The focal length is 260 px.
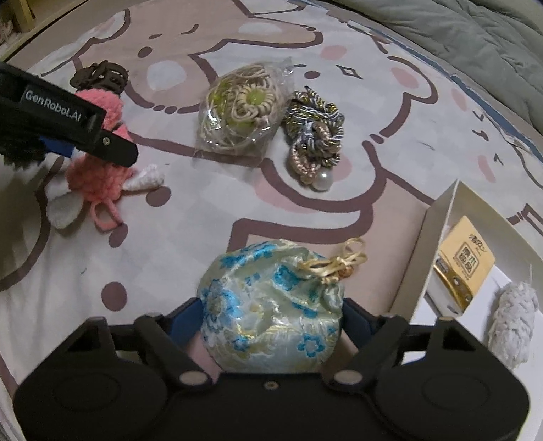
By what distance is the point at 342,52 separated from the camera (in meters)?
0.31

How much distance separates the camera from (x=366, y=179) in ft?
0.72

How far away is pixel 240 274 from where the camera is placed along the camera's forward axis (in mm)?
126

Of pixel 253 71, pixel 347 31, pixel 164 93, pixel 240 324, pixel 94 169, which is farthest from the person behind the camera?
pixel 347 31

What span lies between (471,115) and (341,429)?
447mm

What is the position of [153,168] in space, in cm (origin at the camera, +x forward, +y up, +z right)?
(19.1, 4.2, -9.3)

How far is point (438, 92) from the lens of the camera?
303 millimetres

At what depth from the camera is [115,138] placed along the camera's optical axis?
0.14 m

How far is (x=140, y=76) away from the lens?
26.2 cm

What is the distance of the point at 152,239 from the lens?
17.6 cm

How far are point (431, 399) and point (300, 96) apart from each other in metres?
0.22

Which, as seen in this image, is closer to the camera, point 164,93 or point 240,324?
point 240,324

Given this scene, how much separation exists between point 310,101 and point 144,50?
276 mm

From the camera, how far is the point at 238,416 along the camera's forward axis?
42mm

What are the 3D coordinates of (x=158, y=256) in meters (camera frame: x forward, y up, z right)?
(0.170, -0.024, -0.078)

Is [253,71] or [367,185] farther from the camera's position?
[367,185]

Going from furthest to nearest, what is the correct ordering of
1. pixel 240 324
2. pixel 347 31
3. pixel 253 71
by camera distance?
pixel 347 31
pixel 253 71
pixel 240 324

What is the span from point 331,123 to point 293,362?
6.61 inches

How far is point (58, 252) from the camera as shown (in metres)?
0.16

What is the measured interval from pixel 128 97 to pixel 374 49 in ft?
1.15

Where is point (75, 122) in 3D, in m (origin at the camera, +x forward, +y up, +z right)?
(0.099, 0.051, -0.099)

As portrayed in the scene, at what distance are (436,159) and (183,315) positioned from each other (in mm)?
285

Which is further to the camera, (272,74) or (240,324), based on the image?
(272,74)
